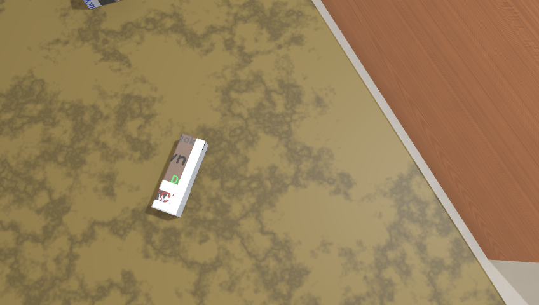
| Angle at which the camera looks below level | 76° |
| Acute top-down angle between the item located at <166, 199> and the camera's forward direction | 19° |
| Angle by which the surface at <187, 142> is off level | 0° |
